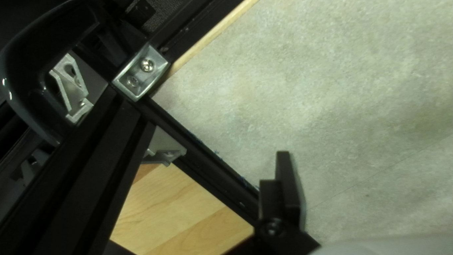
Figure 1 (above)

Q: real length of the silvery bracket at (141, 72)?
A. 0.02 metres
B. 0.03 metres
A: B
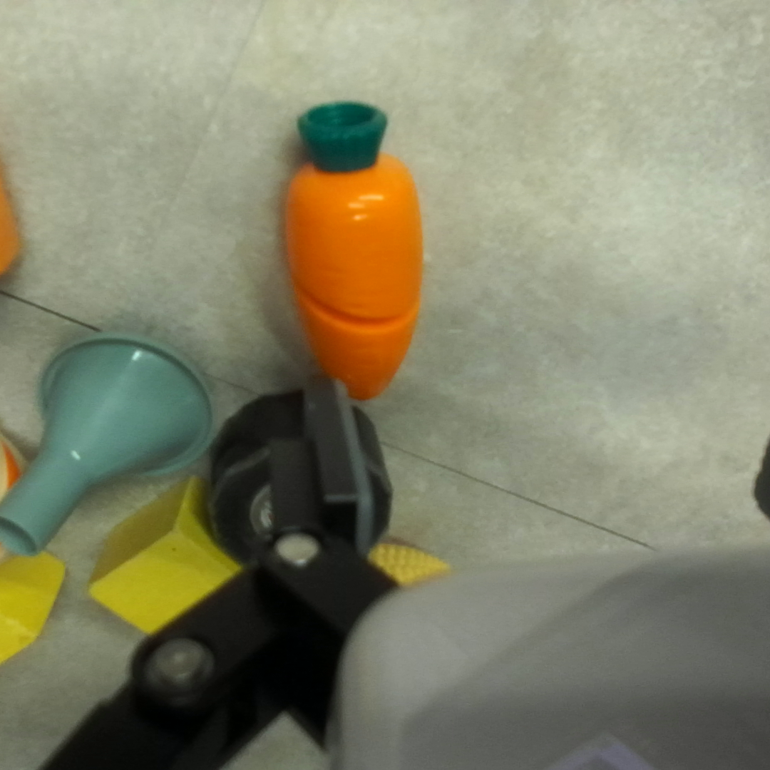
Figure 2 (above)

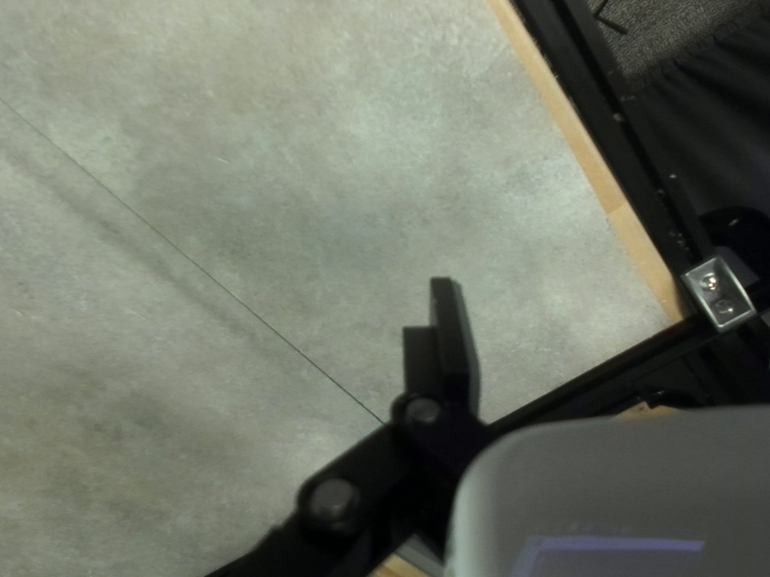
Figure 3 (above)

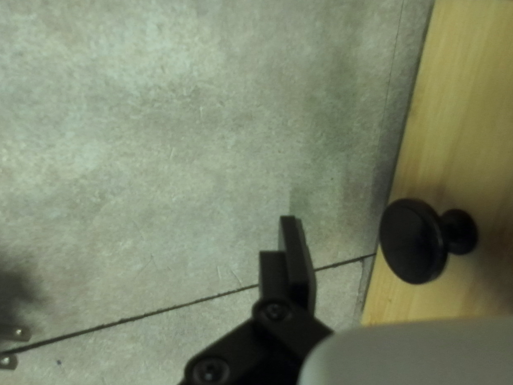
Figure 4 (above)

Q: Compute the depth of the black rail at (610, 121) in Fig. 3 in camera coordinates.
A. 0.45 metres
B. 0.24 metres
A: B
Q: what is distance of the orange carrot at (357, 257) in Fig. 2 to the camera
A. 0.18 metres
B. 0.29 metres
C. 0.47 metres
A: A
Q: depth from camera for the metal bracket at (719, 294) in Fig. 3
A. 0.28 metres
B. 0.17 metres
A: A
